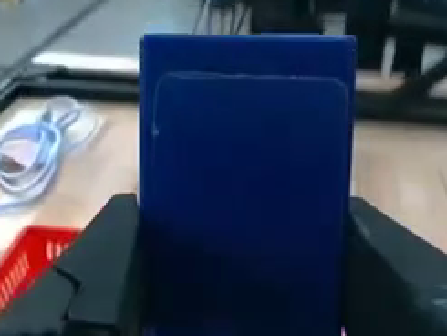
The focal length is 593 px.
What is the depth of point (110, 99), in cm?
80.3
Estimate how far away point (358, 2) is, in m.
1.037
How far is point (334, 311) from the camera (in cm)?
9.6
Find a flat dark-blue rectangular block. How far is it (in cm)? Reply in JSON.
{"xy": [246, 216], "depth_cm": 9.5}
